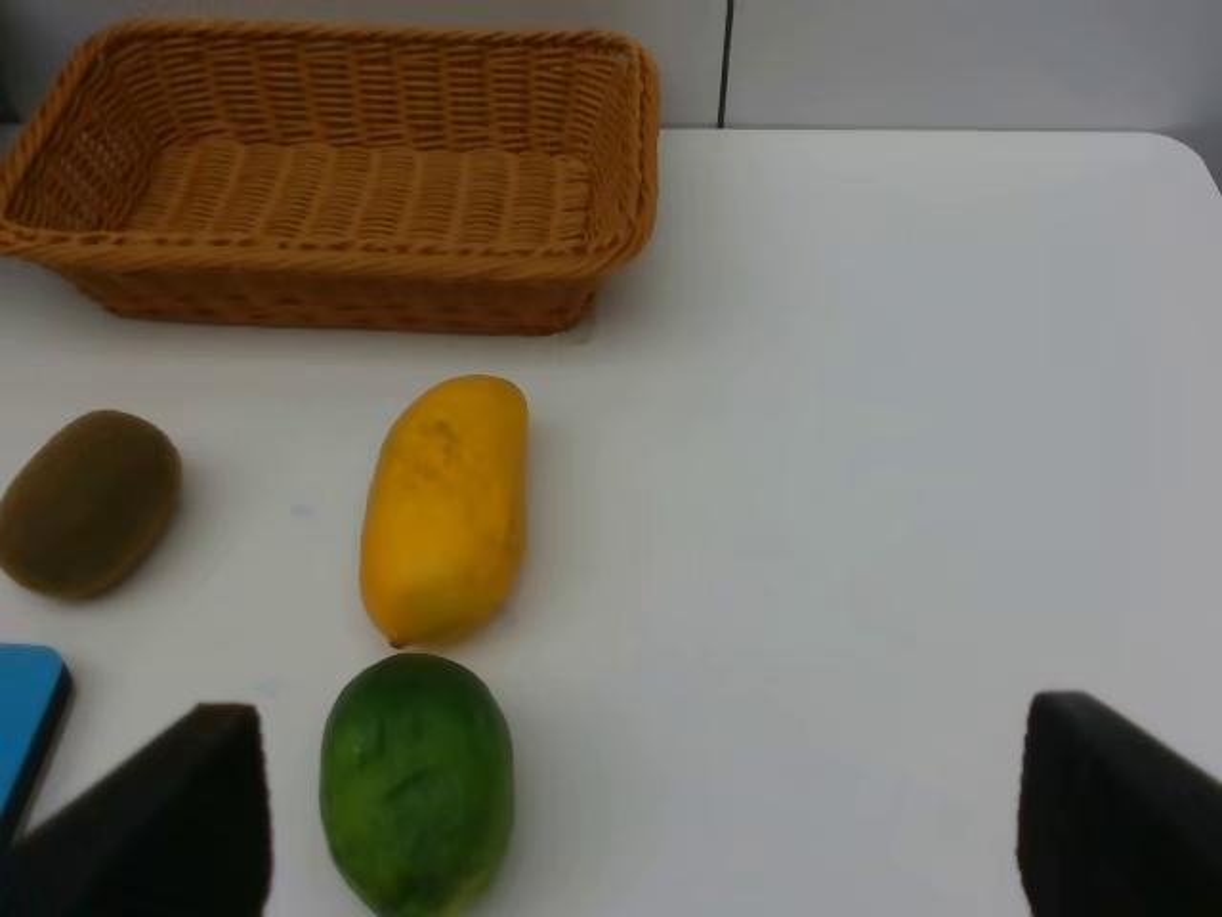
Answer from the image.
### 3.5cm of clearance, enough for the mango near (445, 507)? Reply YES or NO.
NO

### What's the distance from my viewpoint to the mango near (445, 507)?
40.5cm

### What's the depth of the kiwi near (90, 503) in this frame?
42.8cm

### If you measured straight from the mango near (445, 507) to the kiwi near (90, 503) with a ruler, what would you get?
13.5cm

